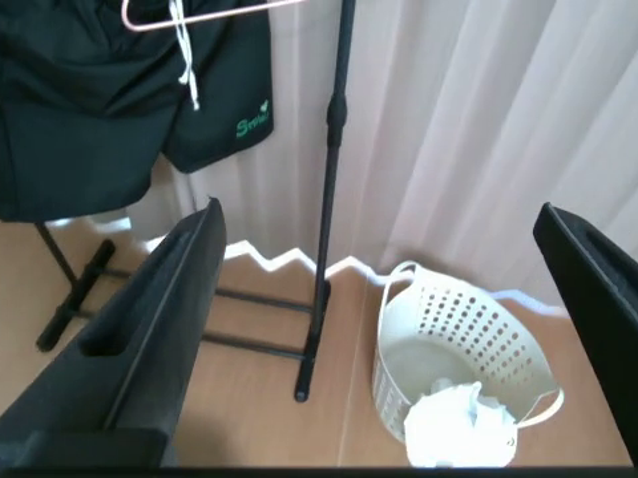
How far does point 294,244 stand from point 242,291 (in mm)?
233

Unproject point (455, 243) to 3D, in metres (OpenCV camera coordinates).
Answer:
(0.425, 0.014, 1.298)

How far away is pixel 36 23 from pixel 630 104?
107.5cm

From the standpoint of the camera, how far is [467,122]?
3.220 feet

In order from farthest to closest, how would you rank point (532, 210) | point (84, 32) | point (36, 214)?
point (532, 210) > point (36, 214) > point (84, 32)

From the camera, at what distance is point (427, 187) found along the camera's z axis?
1155 mm

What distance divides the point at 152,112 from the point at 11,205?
311mm

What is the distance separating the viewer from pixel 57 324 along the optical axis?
1.284 metres

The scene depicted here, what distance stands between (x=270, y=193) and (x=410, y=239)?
17.93 inches

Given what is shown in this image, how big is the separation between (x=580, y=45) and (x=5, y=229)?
1742mm

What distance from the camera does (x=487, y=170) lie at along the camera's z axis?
106.4cm

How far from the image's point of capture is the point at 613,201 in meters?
1.053

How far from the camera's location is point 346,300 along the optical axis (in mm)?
1407

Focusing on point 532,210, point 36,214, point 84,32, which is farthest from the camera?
point 532,210

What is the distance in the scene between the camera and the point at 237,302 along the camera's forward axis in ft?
4.513

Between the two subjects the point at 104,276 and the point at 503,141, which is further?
the point at 104,276

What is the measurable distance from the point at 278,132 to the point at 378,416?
82.5 cm

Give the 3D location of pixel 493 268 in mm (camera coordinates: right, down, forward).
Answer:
(570, 97, 1349)

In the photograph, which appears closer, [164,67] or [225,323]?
[164,67]

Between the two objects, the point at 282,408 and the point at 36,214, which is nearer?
the point at 36,214

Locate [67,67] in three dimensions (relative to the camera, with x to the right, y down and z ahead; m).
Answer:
(-0.366, -0.252, 0.645)

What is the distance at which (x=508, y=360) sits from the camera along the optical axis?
1114 mm

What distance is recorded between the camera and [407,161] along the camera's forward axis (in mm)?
1109
